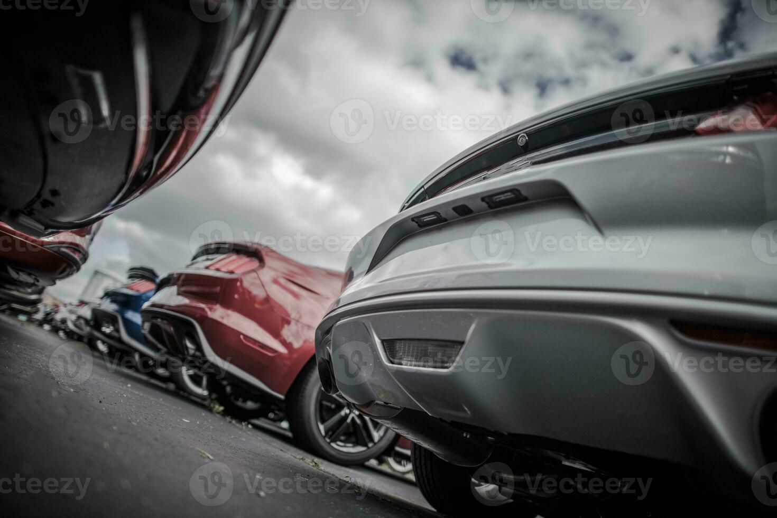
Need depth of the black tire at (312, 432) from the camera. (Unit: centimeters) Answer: approximately 358.1 centimeters
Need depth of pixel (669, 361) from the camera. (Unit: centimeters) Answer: approximately 158.5 centimeters
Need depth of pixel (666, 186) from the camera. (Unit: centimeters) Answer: approximately 169.7 centimeters
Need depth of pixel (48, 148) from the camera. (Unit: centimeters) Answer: approximately 182.0 centimeters
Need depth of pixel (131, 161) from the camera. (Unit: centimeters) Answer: approximately 192.2 centimeters
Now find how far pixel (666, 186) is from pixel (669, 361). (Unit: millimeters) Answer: approximately 534 millimeters
